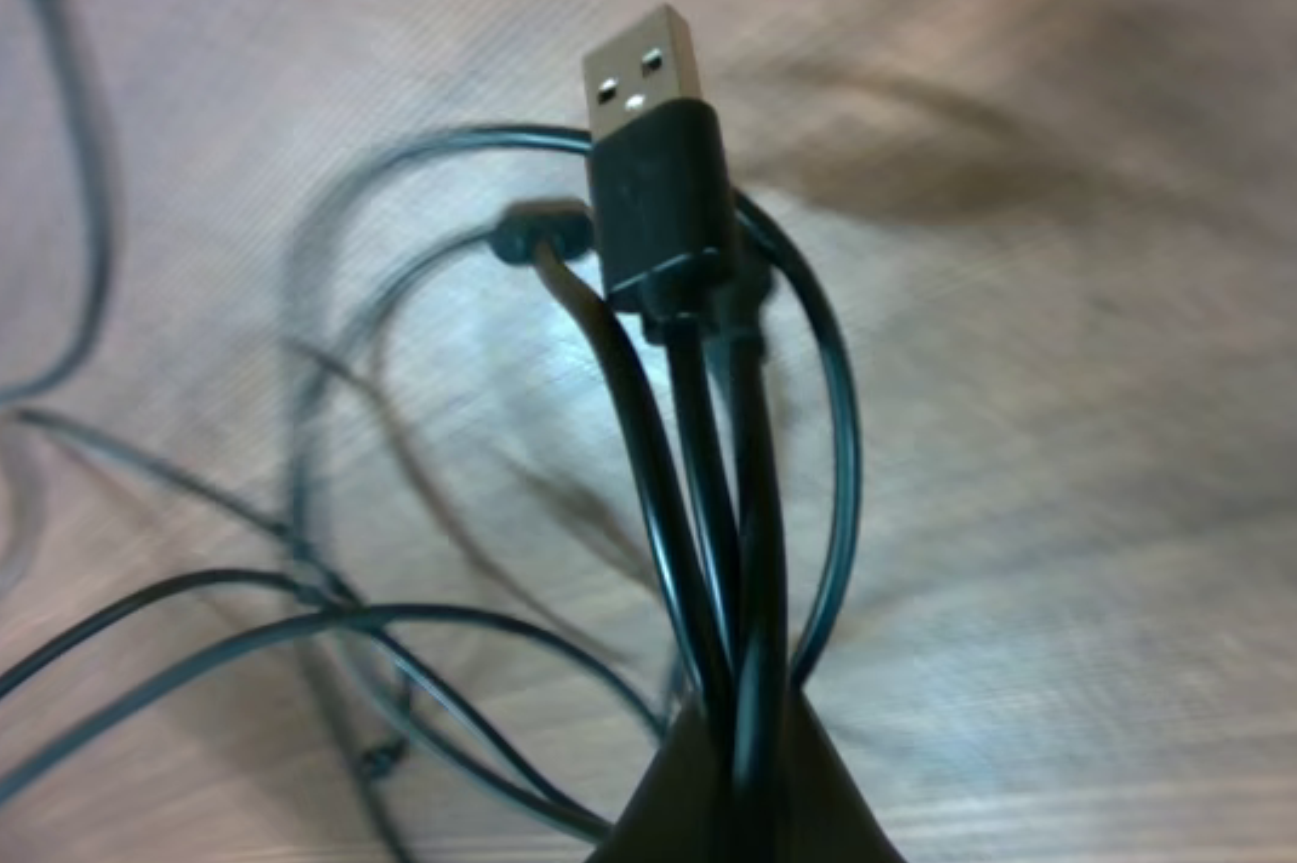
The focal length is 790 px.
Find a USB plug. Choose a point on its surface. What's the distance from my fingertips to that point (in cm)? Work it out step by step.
Where the fingertips would meet: at (749, 716), depth ≈ 9.5 cm
USB plug: at (665, 212), depth ≈ 8.9 cm
Ahead = object depth - fingertip depth = 8.9 - 9.5 = -0.6 cm
Right of the fingertips ≈ -0.9 cm
Down from the fingertips ≈ -5.9 cm
Straight-line distance = √(ahead² + right² + down²) = √((-0.6)² + (-0.9)² + (-5.9)²) = 6.0 cm
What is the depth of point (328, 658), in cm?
25.1
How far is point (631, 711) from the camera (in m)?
0.20
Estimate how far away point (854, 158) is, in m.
0.14
